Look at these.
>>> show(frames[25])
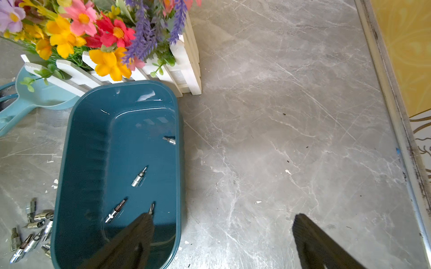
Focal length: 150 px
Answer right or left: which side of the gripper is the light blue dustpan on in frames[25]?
left
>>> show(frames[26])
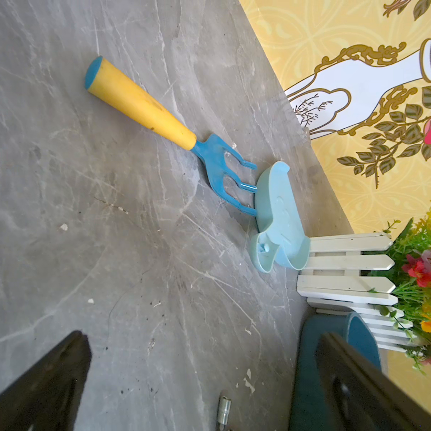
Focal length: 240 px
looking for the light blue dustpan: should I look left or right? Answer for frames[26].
right
